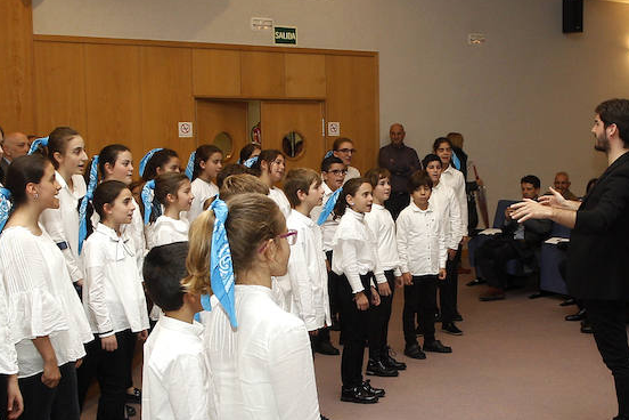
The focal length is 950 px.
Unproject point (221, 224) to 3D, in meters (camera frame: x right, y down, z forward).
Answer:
(-0.23, 0.04, 2.46)

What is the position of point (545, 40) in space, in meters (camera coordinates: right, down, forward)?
(3.15, -2.30, 12.86)

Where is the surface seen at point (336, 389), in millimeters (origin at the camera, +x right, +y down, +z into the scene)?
(158, 1230, 6482)

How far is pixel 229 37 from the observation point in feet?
35.6

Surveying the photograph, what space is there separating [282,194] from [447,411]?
2136mm

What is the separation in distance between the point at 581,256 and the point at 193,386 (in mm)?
2492

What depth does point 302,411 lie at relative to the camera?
91.3 inches

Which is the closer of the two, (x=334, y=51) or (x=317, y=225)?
(x=317, y=225)

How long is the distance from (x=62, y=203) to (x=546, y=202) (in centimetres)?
258

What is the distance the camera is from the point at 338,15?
1161cm

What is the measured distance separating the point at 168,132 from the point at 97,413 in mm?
5506

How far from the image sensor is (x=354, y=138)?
38.4 feet

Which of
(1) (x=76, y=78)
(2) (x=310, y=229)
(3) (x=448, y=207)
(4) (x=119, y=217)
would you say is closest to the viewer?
(4) (x=119, y=217)

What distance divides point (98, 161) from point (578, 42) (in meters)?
8.80

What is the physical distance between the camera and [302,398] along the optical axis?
233 centimetres

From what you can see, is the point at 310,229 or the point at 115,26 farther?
the point at 115,26

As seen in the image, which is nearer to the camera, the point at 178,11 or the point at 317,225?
the point at 317,225

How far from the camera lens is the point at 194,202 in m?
6.74

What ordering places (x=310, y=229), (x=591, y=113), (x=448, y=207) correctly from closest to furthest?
(x=310, y=229), (x=448, y=207), (x=591, y=113)

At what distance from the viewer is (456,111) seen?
1235cm

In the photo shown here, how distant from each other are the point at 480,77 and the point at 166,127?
433cm

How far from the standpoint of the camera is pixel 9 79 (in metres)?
9.53

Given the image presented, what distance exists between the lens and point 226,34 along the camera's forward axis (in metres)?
10.8
